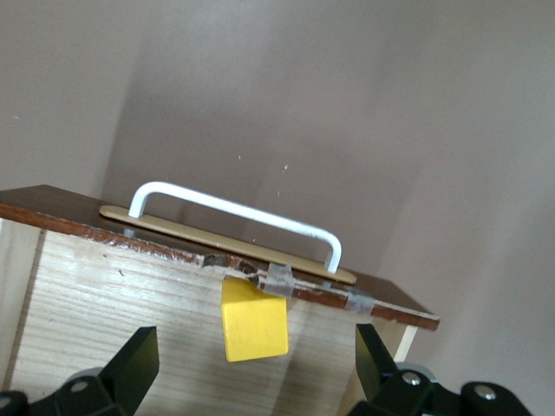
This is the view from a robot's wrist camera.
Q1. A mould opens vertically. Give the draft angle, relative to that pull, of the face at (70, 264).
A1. 87°

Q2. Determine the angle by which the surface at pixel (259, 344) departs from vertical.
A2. 88°

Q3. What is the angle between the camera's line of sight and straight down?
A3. 15°

